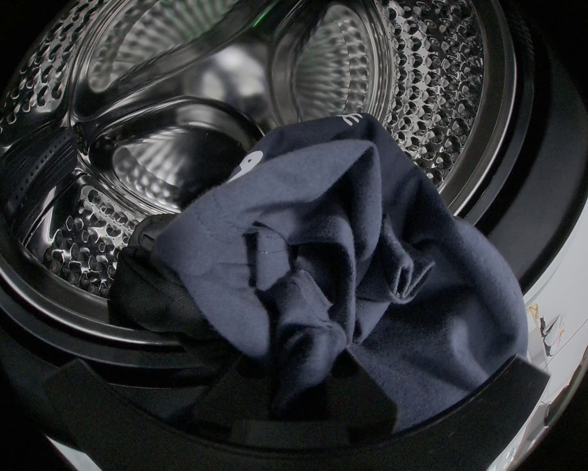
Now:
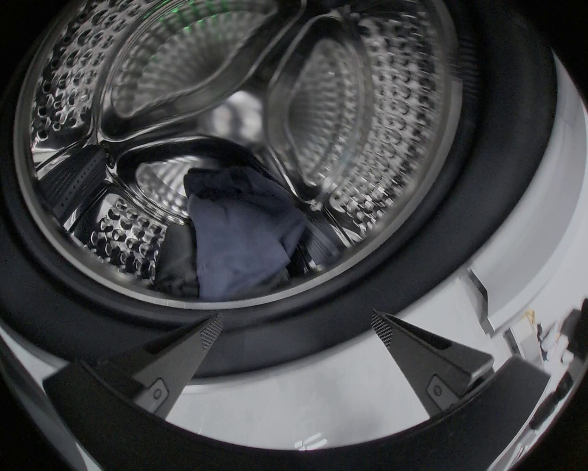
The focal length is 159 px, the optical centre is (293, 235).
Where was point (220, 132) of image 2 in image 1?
[211, 94]
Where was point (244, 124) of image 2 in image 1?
[240, 84]
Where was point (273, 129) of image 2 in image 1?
[278, 90]
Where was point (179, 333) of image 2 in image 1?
on the gripper
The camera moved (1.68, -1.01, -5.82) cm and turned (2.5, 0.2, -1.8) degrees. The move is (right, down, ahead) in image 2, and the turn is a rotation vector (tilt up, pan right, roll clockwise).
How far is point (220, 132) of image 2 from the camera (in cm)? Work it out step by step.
Same point in image 1: (211, 94)
Lens distortion: too large to triangulate
Estimated depth ≈ 20.5 cm
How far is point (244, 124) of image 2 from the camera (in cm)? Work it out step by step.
Same point in image 1: (240, 84)
Lens distortion: too large to triangulate
Estimated depth ≈ 20.8 cm
